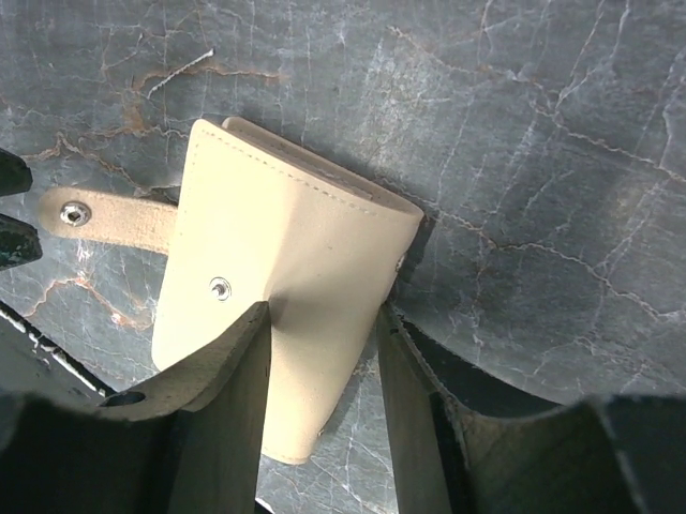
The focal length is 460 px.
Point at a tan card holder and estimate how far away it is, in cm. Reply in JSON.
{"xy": [293, 235], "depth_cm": 13.8}
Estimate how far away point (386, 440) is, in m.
0.168
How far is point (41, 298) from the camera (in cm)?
24.0
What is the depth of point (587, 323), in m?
0.127
